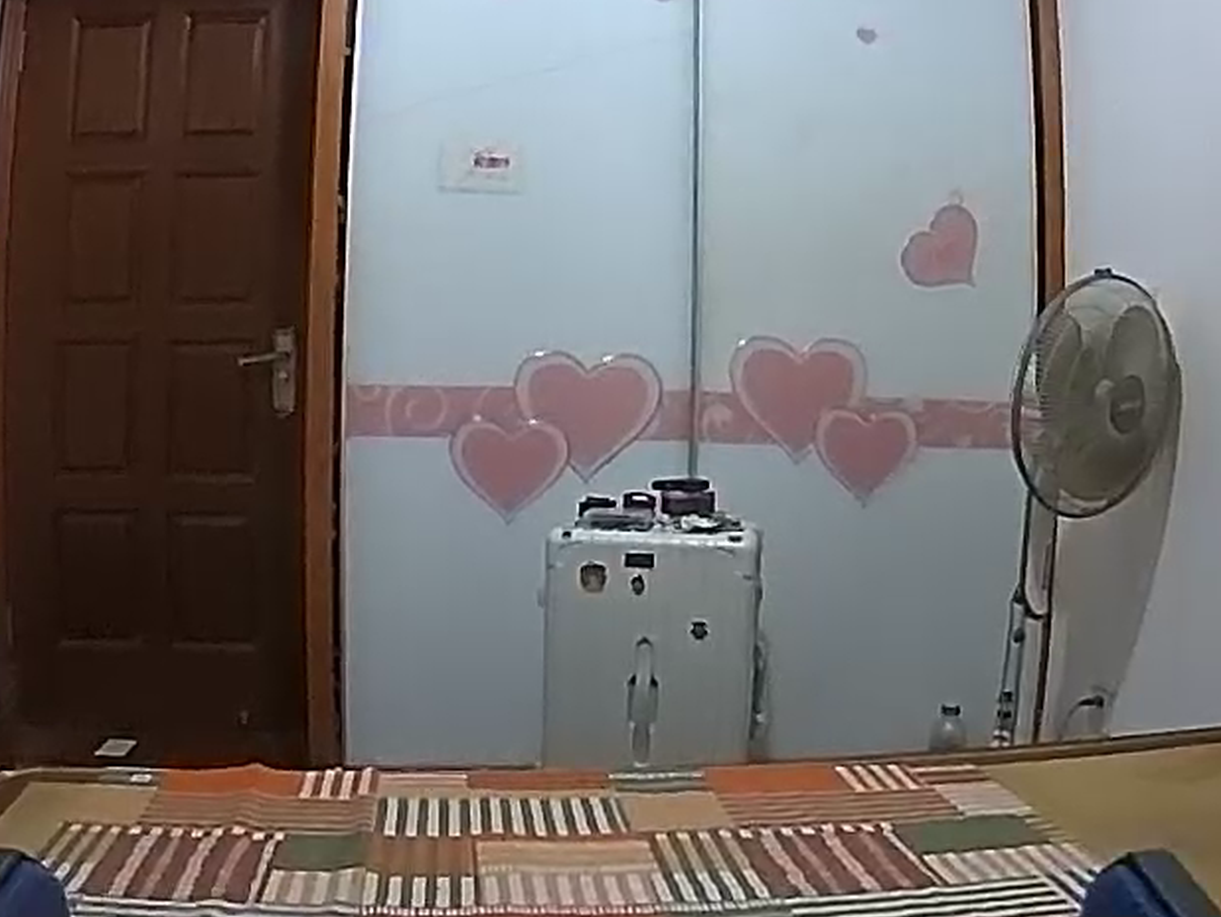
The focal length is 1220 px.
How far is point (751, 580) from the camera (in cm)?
202.3
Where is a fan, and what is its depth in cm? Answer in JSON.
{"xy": [1095, 376], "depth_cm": 193.0}
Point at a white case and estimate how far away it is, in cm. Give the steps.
Location: (647, 607)
Endpoints: (543, 643), (755, 645)
Apparent span = sqrt((755 - 543)**2 + (645 - 643)**2) = 212 px
True span ~ 35.6 cm
Distance from the camera = focal length * true span / apparent span = 1220 * 35.6 / 212 = 204.9 cm
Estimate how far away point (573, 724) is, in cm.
205.7
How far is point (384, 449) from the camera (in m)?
2.34
